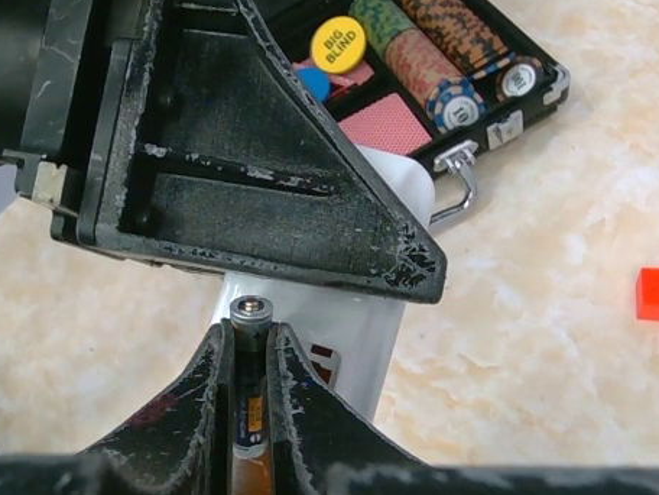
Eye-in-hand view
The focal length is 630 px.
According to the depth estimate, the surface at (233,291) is 0.16 m from the camera.
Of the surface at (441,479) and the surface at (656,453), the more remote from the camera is the surface at (656,453).
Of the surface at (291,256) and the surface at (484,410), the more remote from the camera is the surface at (484,410).
